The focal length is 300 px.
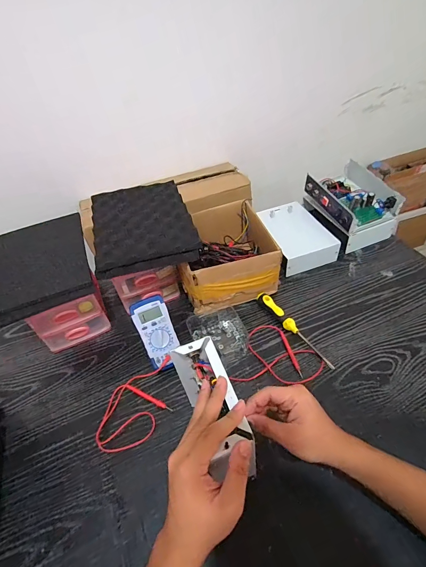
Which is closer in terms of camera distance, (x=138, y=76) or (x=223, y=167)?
(x=223, y=167)

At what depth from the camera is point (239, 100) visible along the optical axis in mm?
1307

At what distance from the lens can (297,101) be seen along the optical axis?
4.347 feet

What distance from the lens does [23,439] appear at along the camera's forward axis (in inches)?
20.68

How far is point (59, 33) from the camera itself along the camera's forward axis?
44.37 inches

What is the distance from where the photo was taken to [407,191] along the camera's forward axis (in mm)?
1578

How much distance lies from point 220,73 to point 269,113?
0.268 m

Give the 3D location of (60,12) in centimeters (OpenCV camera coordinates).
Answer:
(-55.9, -99.4, 111.6)

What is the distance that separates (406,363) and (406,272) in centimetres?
24.9

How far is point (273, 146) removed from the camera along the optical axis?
4.691ft

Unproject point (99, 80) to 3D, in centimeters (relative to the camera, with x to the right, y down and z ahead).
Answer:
(-47.1, -84.3, 126.1)

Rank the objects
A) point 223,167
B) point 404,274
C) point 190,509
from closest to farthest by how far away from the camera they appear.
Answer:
point 190,509 < point 404,274 < point 223,167

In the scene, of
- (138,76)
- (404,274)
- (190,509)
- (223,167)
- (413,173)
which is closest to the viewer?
(190,509)

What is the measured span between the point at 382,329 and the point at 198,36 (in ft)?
4.077

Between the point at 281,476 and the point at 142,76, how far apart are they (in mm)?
1475

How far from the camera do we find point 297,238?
76.5cm

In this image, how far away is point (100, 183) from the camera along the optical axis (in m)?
1.471

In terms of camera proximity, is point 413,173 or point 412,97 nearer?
point 412,97

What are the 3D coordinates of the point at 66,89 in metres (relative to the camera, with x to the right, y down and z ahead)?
(-0.595, -0.793, 1.240)

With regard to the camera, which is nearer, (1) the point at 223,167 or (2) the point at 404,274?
(2) the point at 404,274

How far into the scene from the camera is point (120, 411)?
55.1 cm

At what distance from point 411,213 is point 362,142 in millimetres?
511

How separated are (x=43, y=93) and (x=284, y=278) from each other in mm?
1232
